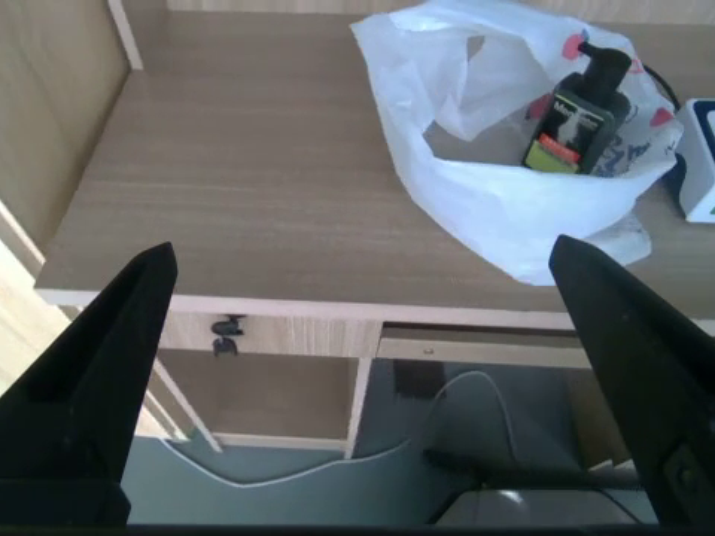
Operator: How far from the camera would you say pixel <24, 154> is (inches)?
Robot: About 16.6 inches.
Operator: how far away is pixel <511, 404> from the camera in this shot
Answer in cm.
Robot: About 109.0 centimetres.
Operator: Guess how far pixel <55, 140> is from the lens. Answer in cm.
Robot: About 46.4 centimetres.
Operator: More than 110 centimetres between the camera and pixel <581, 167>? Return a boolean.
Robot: False
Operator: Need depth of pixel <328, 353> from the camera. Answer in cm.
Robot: About 53.8 centimetres.
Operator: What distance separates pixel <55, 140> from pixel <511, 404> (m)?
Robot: About 0.981 metres.
